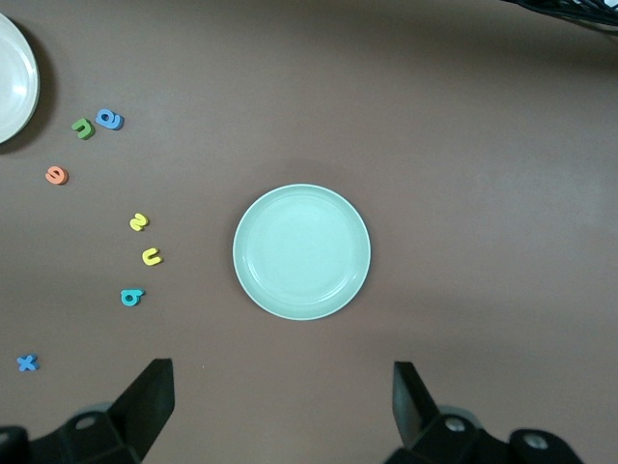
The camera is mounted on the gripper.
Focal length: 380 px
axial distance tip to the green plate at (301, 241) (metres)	0.397
